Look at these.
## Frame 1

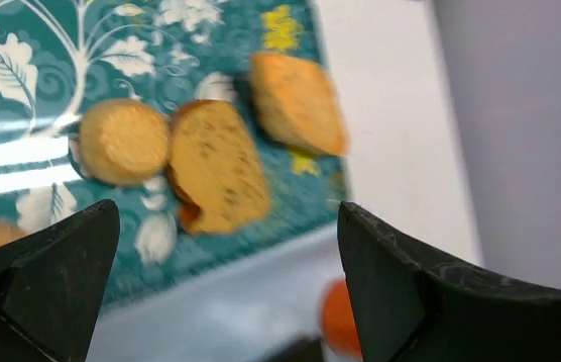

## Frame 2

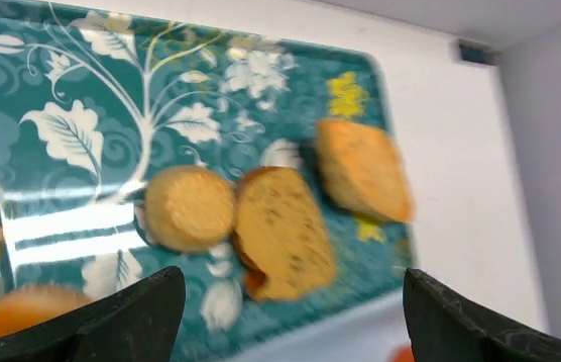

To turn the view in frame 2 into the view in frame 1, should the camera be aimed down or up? down
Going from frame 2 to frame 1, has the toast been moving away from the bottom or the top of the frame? the bottom
